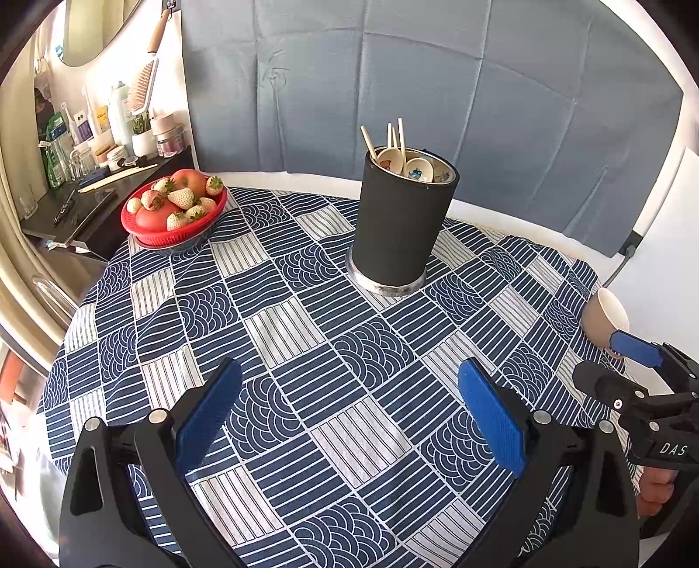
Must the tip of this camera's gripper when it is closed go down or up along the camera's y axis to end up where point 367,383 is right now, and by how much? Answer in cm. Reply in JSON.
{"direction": "down", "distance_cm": 7.0}

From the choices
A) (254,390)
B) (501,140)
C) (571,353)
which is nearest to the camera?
(254,390)

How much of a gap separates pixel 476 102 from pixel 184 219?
1.676 feet

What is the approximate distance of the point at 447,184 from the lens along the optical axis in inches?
9.73

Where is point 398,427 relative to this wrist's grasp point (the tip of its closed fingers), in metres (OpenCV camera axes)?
(0.050, 0.108, 0.109)

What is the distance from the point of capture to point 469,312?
0.344 m

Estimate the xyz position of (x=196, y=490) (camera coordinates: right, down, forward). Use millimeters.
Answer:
(-145, 197, 169)

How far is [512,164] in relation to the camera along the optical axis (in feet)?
1.406

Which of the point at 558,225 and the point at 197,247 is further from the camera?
the point at 558,225

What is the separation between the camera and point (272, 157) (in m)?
0.515

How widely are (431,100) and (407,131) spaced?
0.261 feet

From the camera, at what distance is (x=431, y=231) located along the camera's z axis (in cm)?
29.2

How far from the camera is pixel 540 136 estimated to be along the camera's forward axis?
36.6 cm

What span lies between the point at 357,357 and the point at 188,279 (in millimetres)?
252

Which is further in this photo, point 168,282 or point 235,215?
point 235,215

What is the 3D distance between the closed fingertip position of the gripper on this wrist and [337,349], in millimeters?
169

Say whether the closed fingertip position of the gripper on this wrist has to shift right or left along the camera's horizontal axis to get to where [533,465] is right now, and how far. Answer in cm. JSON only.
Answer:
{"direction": "right", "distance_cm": 4.9}

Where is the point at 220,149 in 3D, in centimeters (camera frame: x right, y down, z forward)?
(-29.1, -30.6, 50.5)

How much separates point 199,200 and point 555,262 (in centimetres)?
65.4

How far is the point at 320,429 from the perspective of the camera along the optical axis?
0.766 feet

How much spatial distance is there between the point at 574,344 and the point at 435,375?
0.275m

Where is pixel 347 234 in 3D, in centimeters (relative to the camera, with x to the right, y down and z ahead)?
(-0.2, -8.0, 42.7)

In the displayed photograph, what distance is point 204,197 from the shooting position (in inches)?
14.02

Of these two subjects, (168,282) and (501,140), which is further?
(501,140)

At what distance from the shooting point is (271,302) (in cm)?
32.4

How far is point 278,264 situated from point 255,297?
0.202 feet

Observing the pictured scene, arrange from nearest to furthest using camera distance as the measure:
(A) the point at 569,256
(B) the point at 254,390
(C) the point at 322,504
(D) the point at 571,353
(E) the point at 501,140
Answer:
(C) the point at 322,504
(B) the point at 254,390
(D) the point at 571,353
(E) the point at 501,140
(A) the point at 569,256
